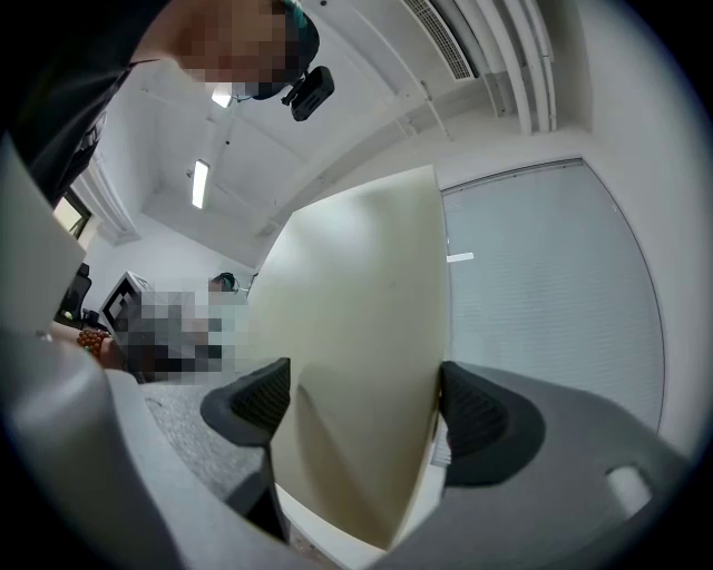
(1) Okay, the spot at pixel 342,404 versus the spot at pixel 286,273: which one's closer to the camera?
[A] the spot at pixel 286,273
[B] the spot at pixel 342,404
Solution: B
(2) Estimate how far from the lens the spot at pixel 425,357 is.
[A] 16.7 cm
[B] 7.9 cm
Solution: B
(3) Next, the distance between the spot at pixel 310,246 and the spot at pixel 286,273.
[A] 6.7 cm
[B] 13.6 cm
[C] 27.7 cm
[D] 3.3 cm
Solution: D
(4) Give me the depth of the spot at pixel 329,357.
[A] 9.9 cm
[B] 45.3 cm
[C] 21.2 cm
Solution: A
(5) Of the spot at pixel 225,165 and the spot at pixel 310,246, which has the smaller depth?
[A] the spot at pixel 225,165
[B] the spot at pixel 310,246
Solution: B
(6) Less than 90 cm between the lens and the spot at pixel 383,146?
[A] Yes
[B] No
Solution: B
(7) What is the distance between the spot at pixel 329,357 and the spot at pixel 383,146, measured point to point?
[A] 262.4 cm
[B] 126.2 cm
Solution: A
(8) Measure the spot at pixel 425,357 to the spot at pixel 342,404, straight line.
[A] 9.9 cm
[B] 2.9 cm
[C] 1.6 cm
[D] 5.4 cm
Solution: D
